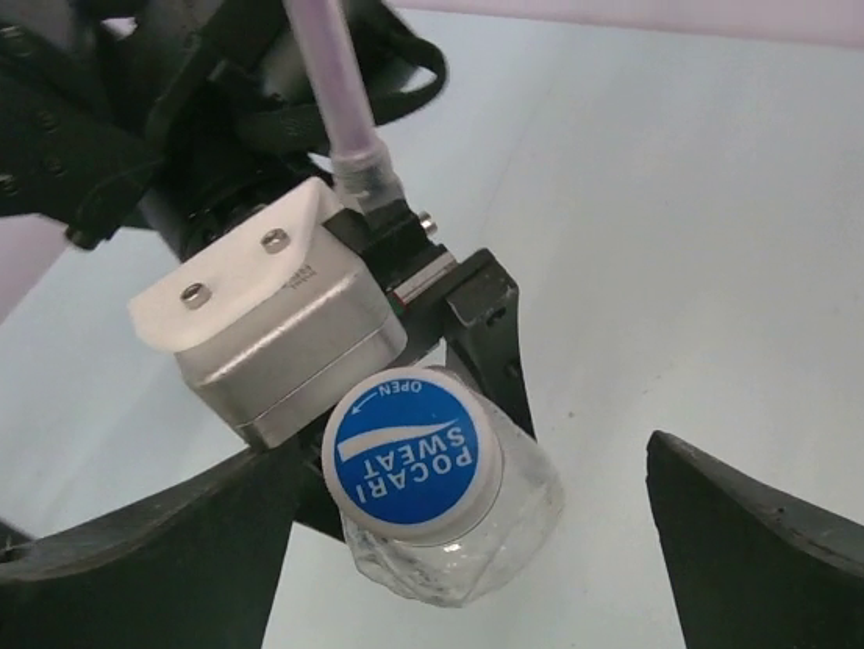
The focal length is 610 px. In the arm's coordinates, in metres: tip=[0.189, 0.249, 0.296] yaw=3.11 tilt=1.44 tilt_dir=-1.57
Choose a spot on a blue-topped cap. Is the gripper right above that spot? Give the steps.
Blue-topped cap: pixel (411, 452)
Spot straight below the gripper: (568, 621)
Offset right in the image ≈ 0.002 m
Offset up in the image ≈ -0.022 m (measured parallel to the ground, though from here the point appears above the landing spot)
Image right, in the arm's axes = (cos(yaw), sin(yaw)) = (cos(3.11), sin(3.11)) = (-1.000, 0.032)
Image up, in the arm's axes = (-sin(yaw), cos(yaw)) = (-0.032, -1.000)
Move = offset right × image right + offset up × image up = 0.002 × (-1.000, 0.032) + (-0.022) × (-0.032, -1.000) = (-0.001, 0.022) m
New position = tip + move = (0.189, 0.249) + (-0.001, 0.022) = (0.188, 0.271) m
Length of the move = √((-0.001)² + 0.022²) = 0.022 m
Lined up (within 0.02 m)? 0.022 ≥ 0.02, so no
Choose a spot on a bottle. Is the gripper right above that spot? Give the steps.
Bottle: pixel (446, 493)
Spot straight below the gripper: (568, 621)
Offset right in the image ≈ 0.006 m (measured parallel to the ground, though from here the point appears left of the landing spot)
Offset up in the image ≈ -0.028 m (measured parallel to the ground, though from here the point appears above the landing spot)
Image right, in the arm's axes = (cos(yaw), sin(yaw)) = (cos(3.11), sin(3.11)) = (-1.000, 0.032)
Image up, in the arm's axes = (-sin(yaw), cos(yaw)) = (-0.032, -1.000)
Move = offset right × image right + offset up × image up = 0.006 × (-1.000, 0.032) + (-0.028) × (-0.032, -1.000) = (-0.005, 0.028) m
New position = tip + move = (0.189, 0.249) + (-0.005, 0.028) = (0.184, 0.277) m
Length of the move = √((-0.005)² + 0.028²) = 0.028 m
Lined up (within 0.02 m)? 0.028 ≥ 0.02, so no
